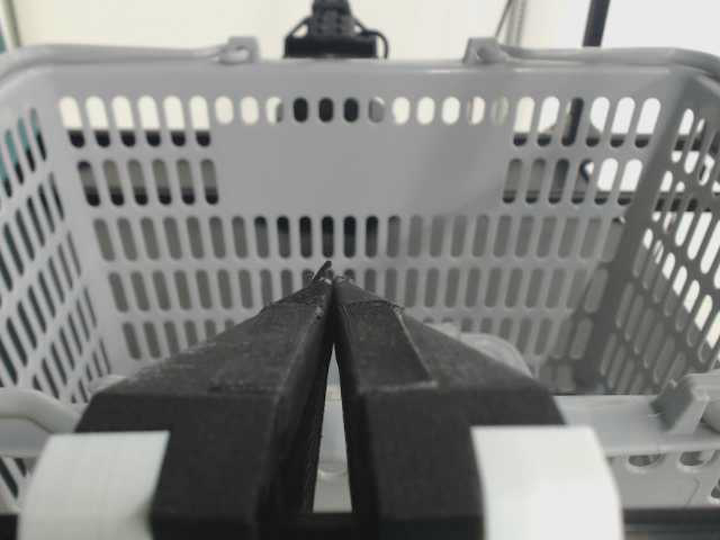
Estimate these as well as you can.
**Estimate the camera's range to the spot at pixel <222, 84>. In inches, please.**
15.0 inches.

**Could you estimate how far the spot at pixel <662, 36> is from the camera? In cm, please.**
95.1 centimeters.

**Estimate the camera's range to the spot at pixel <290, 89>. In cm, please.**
38.8 centimeters.

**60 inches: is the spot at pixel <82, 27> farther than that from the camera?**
No.

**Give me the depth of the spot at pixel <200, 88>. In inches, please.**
15.0 inches.

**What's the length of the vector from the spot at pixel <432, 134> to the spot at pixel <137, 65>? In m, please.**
0.168 meters.

